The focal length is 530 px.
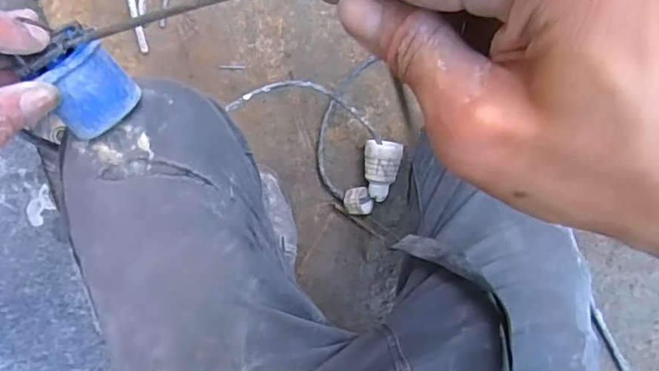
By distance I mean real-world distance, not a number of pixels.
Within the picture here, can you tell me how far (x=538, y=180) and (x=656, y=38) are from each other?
4.2 centimetres

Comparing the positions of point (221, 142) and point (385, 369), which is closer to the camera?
point (221, 142)

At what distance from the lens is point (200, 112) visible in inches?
13.00

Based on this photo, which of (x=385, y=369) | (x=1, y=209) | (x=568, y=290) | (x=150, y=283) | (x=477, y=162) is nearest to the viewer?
(x=477, y=162)

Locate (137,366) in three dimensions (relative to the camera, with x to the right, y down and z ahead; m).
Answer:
(-0.118, 0.112, 0.332)

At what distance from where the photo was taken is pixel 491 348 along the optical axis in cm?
41.3

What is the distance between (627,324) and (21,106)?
26.74 inches

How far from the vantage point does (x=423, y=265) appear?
1.515ft

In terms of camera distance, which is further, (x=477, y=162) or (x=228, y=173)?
(x=228, y=173)

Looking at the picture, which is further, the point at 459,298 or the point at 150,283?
the point at 459,298

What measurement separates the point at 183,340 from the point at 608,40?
0.283 meters

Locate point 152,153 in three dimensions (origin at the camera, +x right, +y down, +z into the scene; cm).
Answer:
(-10.1, -1.8, 30.5)

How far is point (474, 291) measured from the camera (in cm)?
43.5

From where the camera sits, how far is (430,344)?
1.320 feet

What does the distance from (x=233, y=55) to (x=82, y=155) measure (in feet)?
1.627

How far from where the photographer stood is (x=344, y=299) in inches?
29.53

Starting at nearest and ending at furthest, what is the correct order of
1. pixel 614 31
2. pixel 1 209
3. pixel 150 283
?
pixel 614 31 < pixel 150 283 < pixel 1 209

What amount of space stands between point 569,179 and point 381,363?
30.0cm

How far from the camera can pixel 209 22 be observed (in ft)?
2.553

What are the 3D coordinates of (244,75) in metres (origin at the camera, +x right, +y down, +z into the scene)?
(-0.122, -0.159, 0.769)

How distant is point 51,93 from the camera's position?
10.52 inches

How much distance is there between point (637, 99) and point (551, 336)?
14.13 inches

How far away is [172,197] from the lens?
1.007 feet
